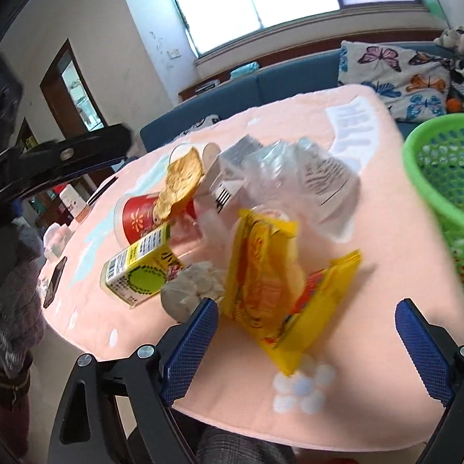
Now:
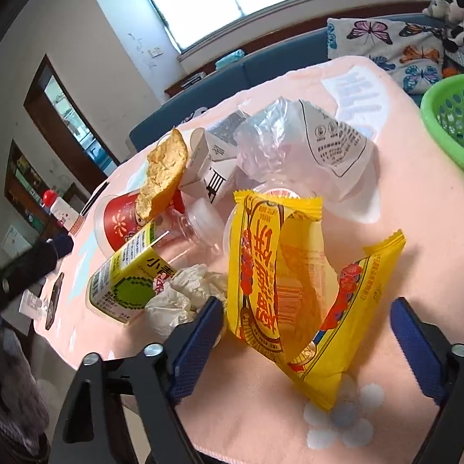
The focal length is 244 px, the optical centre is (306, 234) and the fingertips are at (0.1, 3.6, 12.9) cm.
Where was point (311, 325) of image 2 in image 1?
[283, 309]
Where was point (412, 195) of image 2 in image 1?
[380, 223]
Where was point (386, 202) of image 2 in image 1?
[358, 226]
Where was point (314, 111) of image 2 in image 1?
[305, 152]
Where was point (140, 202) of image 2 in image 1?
[159, 205]
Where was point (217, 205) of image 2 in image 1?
[223, 215]
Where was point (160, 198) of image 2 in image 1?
[178, 204]
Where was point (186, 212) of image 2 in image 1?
[197, 218]
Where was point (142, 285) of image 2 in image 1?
[154, 274]
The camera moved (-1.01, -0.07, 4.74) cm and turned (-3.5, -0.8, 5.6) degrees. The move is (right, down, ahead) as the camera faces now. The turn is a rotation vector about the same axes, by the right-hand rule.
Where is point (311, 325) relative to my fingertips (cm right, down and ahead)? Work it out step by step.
Match in image 1: (283, 309)
Lens distortion: small
With the camera's turn undone = (283, 309) rotated by (3.5, 0.8, -5.6) degrees = (293, 295)
Disparity in y = 295 − 325 = -30 px
Pixels from centre = 295 − 234 = 61 px
Depth = (focal length × move down − pixels from centre × move ahead) / disparity = (244 × (-0.07) − 61 × 4.74) / (-30) = (-17.08 − 289.14) / (-30) = -306.22 / (-30) = 10.2 cm
Right of the camera ≈ 0.2 cm
Down from the camera ≈ 4.0 cm
Offset = (right, down, depth) − fingertips = (0.2, 4.0, 10.2) − (0.1, 3.6, 12.9) = (0.1, 0.4, -2.7) cm
Between the fingers? maybe
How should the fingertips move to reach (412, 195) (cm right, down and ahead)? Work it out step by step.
Match in image 1: (380, 223)
Lens distortion: too large to triangulate
Depth by eye ≈ 16.8 cm
Right of the camera ≈ 7.9 cm
Down from the camera ≈ -2.9 cm
Offset = (right, down, depth) − fingertips = (7.9, -2.9, 16.8) − (0.1, 3.6, 12.9) = (7.8, -6.5, 3.9) cm
Between the fingers? no
